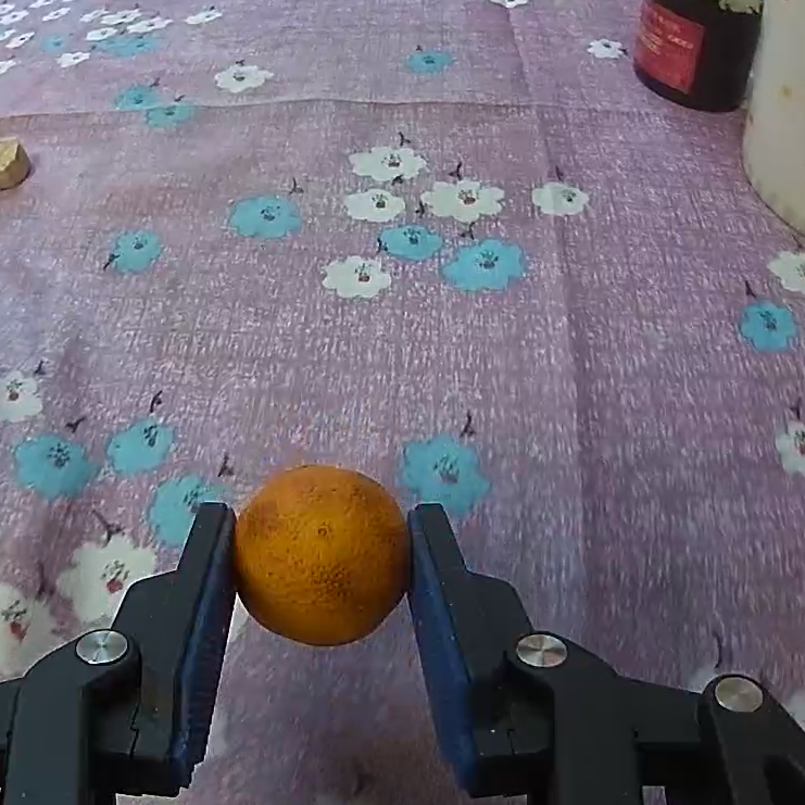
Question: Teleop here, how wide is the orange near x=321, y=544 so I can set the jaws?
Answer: 2.9 centimetres

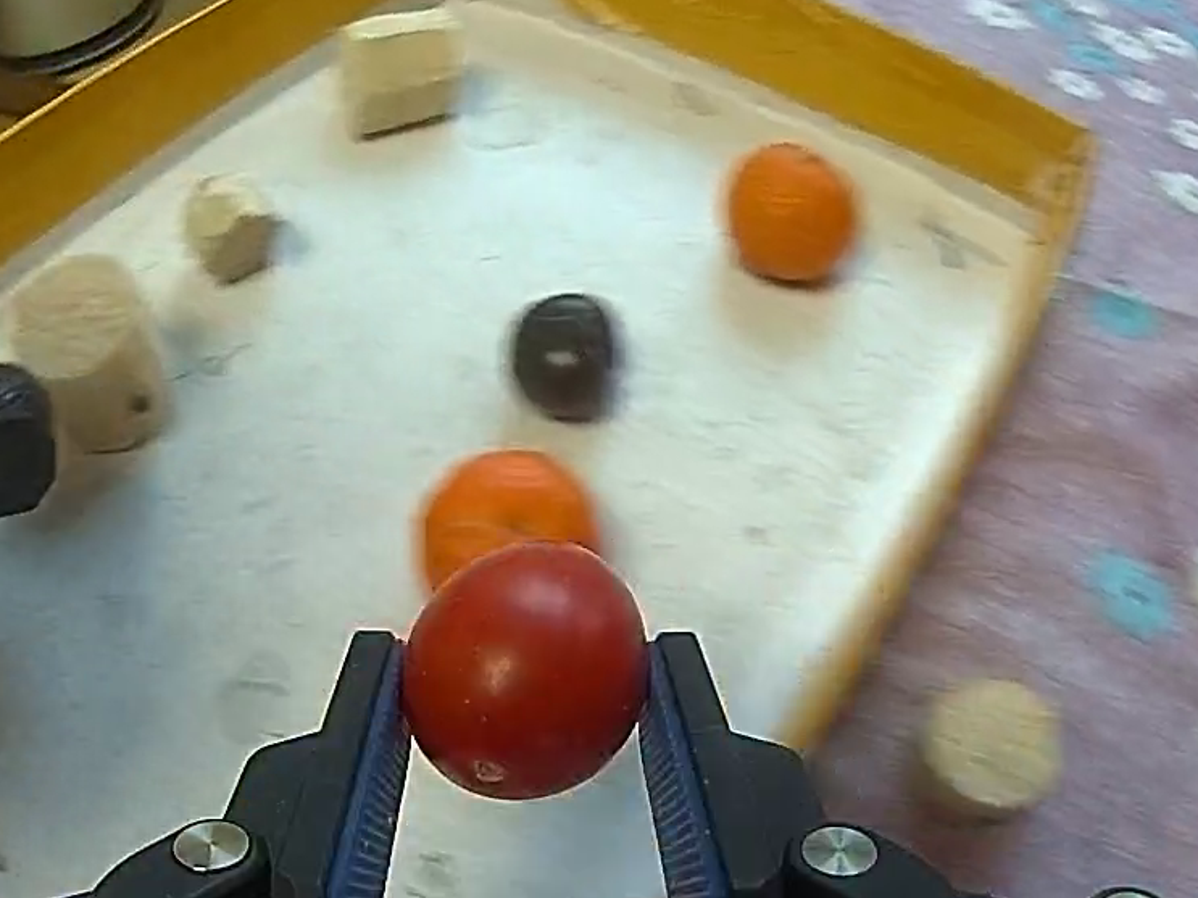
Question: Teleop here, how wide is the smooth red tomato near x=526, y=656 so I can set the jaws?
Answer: 2.8 centimetres

